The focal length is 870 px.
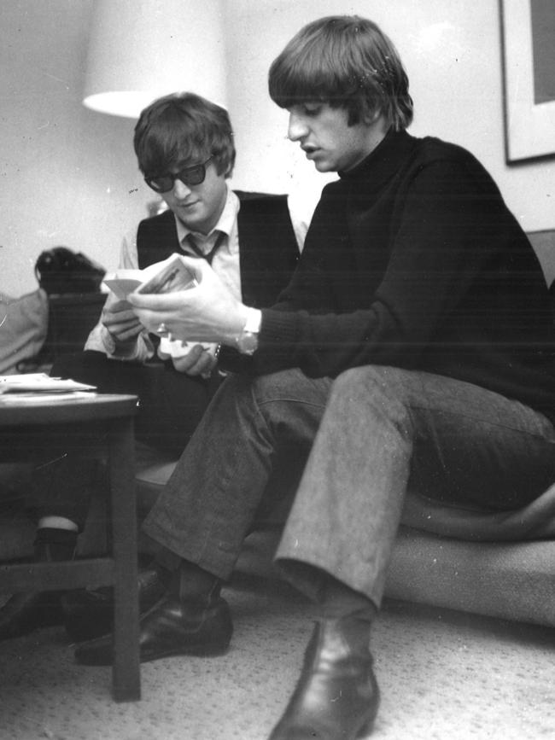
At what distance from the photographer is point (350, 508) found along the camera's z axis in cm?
96

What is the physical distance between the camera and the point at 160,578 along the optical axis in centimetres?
132

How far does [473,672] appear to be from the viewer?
1225 millimetres

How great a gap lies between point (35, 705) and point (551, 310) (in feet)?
2.95

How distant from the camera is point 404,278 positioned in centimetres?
111

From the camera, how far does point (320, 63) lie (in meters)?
1.26

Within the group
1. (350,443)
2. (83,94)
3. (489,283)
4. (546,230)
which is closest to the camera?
(350,443)

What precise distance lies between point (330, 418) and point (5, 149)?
6.97ft

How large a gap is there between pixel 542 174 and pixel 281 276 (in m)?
0.73

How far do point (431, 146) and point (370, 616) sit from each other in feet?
2.17

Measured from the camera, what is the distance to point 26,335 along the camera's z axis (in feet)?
7.23

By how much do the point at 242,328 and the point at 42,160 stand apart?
1.97m

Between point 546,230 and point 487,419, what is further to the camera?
point 546,230

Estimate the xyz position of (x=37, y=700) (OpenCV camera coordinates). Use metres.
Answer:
(-0.32, 0.43, 1.14)

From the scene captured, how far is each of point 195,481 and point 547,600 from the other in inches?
21.1

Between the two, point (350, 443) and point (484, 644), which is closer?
point (350, 443)

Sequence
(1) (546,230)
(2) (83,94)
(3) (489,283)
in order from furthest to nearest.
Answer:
(2) (83,94) > (1) (546,230) > (3) (489,283)

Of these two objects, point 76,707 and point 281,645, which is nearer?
point 76,707

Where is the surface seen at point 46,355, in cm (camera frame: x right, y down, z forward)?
(-60, -4, 225)

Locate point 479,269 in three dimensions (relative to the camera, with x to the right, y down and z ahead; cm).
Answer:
(28, -14, 119)

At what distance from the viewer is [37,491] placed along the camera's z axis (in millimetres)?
1454

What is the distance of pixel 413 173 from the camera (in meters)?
1.23

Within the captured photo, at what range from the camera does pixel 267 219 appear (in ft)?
5.94
